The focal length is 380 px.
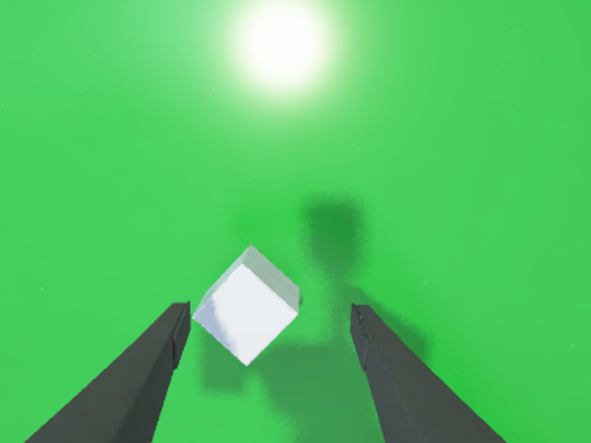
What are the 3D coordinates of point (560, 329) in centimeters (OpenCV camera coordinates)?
(16.1, 6.4, 25.9)

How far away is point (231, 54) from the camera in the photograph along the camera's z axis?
0.222 meters

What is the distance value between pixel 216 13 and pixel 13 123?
152 millimetres

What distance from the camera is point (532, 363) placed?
26.5 cm

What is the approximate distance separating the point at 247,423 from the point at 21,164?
0.231 meters

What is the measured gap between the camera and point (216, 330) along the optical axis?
22.4 cm

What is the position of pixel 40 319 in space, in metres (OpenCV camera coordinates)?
(-0.178, 0.067, 0.267)

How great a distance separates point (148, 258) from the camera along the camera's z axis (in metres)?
0.254

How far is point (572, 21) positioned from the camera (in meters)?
0.215

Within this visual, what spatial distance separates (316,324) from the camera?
0.262 metres

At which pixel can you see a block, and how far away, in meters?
(249, 305), 0.220 meters

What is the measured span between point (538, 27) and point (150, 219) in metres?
0.261

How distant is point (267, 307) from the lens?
219 mm

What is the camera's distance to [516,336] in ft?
0.857
